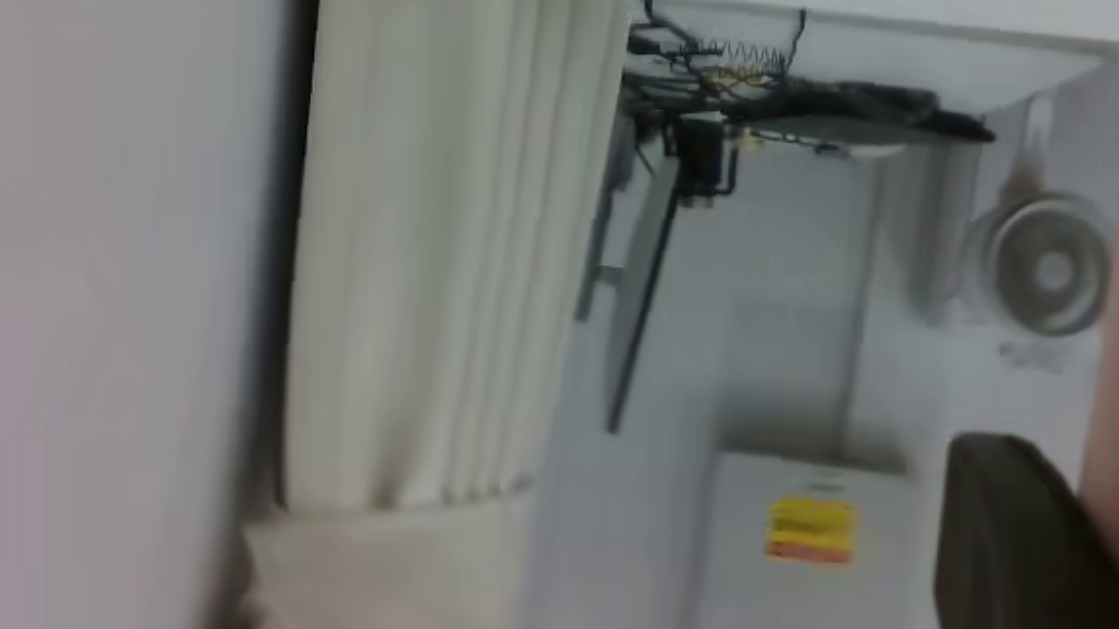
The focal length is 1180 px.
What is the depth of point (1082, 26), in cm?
56.9
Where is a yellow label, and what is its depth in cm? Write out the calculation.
Pixel: (805, 532)
Endpoints: (769, 527), (854, 533)
Apparent size = sqrt((854 - 769)^2 + (533 - 527)^2) = 85 px
True size: about 15.9 cm
Depth = focal length * true size / apparent size = 1180 * 15.9 / 85 = 220.7 cm
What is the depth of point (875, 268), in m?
2.236
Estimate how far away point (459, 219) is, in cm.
66.6
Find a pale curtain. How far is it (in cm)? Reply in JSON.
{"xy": [450, 247], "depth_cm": 66.5}
